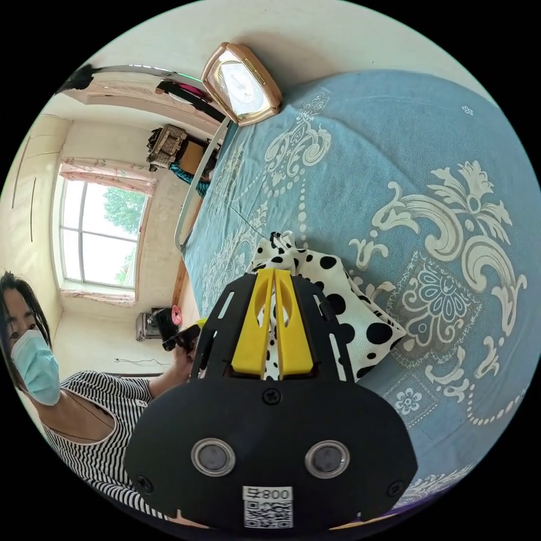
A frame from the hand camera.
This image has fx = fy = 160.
Q1. Has pixel (x=375, y=269) got more than 39 cm of space between it and the camera?
A1. No

Q2. distance from camera to pixel (x=281, y=194)?
A2. About 38.0 cm from the camera.

Q3. Give me the direct distance from pixel (x=159, y=169) to pixel (x=281, y=194).
A3. 322.7 cm or so.

Q4. Is pixel (x=383, y=170) less than 40 cm away from where the picture was taken?
A4. Yes

Q5. Pixel (x=159, y=169) is how far from the camera?
A5. Depth: 208.5 cm.

